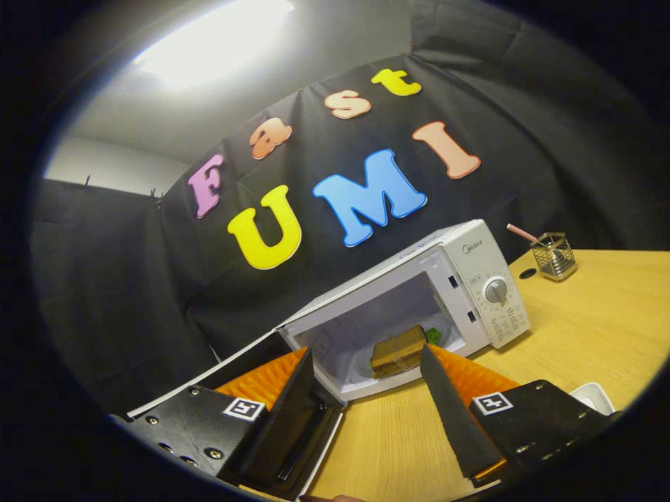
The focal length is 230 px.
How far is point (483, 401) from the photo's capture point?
5.4 cm

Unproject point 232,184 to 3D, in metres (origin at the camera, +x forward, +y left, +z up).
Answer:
(0.935, 0.475, 0.348)

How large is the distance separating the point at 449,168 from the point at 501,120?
0.352m

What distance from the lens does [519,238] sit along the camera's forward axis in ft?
1.961

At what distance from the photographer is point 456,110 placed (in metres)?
0.656

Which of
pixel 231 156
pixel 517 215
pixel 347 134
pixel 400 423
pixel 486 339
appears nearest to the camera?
pixel 400 423

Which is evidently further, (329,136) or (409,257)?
(329,136)

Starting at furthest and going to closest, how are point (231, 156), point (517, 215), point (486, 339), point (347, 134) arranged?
point (231, 156) > point (347, 134) > point (517, 215) > point (486, 339)

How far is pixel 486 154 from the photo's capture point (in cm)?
62.7

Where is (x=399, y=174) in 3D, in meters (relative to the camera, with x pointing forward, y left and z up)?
(0.744, -0.220, 0.313)

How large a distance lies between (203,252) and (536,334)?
118.5 cm

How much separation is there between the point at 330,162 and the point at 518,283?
79.2cm

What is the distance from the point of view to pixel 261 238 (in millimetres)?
874

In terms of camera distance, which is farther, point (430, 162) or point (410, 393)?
point (430, 162)

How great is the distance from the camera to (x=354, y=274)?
2.543ft

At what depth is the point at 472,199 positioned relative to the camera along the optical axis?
26.15 inches

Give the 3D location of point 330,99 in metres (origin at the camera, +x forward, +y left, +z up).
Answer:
(0.845, 0.052, 0.813)

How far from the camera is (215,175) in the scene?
97.2 cm

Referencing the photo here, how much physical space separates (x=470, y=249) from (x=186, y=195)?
4.208 feet

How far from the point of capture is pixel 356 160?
79.0 cm

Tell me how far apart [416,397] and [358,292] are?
0.236 metres

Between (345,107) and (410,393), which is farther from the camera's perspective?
(345,107)

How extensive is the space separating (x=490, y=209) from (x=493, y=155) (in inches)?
9.60
